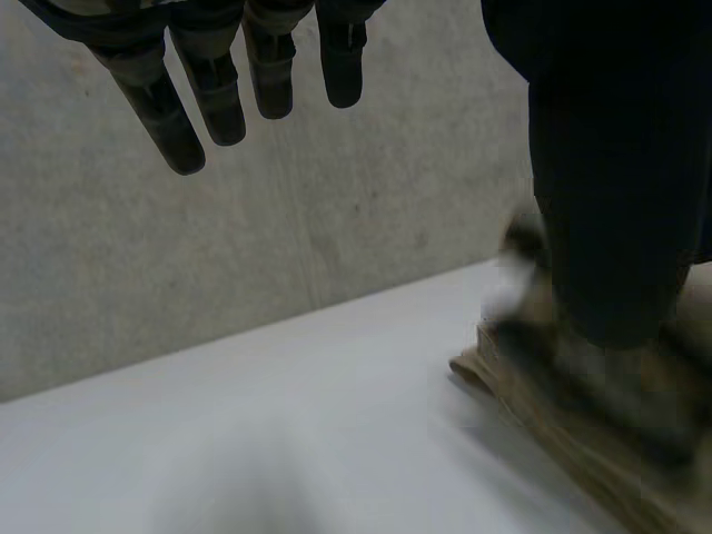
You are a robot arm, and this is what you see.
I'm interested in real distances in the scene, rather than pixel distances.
Prompt: What is the direct line distance between the spot at [238, 455] and the spot at [171, 458]?
Response: ~0.066 m.

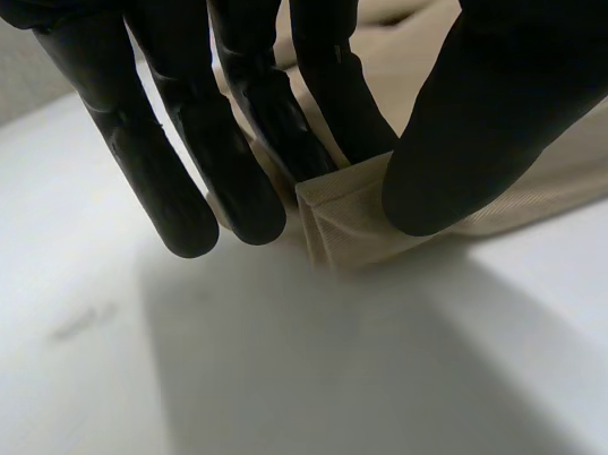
Prompt: What is the direct line distance between the spot at [61, 146] and the spot at [37, 183]?
Response: ~0.079 m.

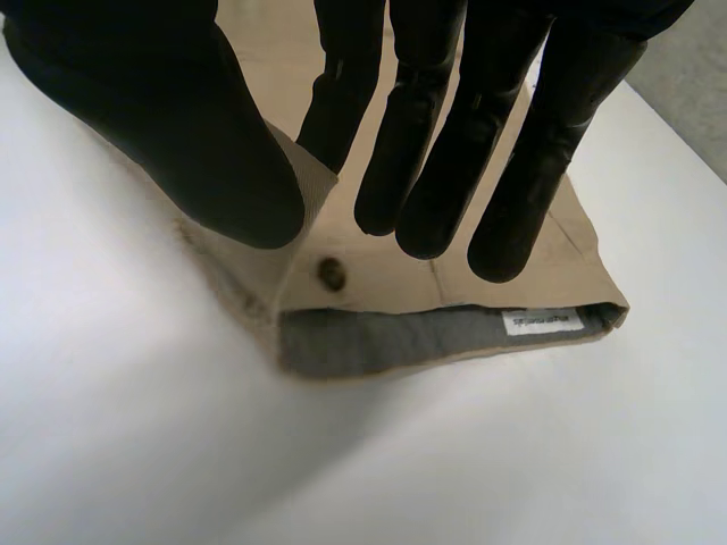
Prompt: What is the direct line distance between the spot at [708, 127] and the spot at [690, 27]?
Response: ~0.136 m.

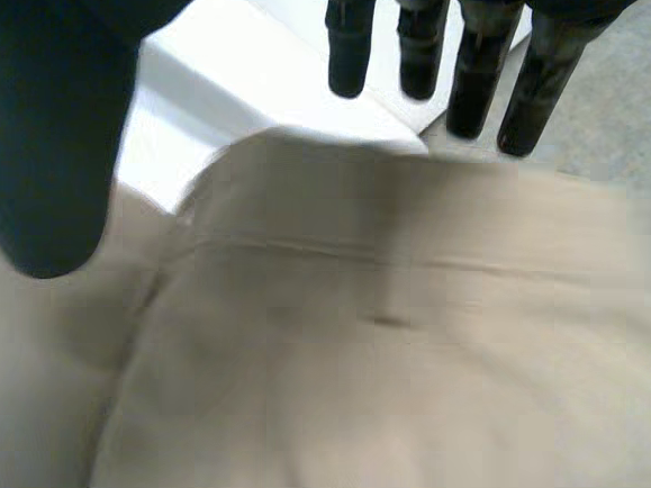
Prompt: What is the direct line distance between the spot at [365, 108] and the spot at [624, 157]?
Response: ~0.398 m.

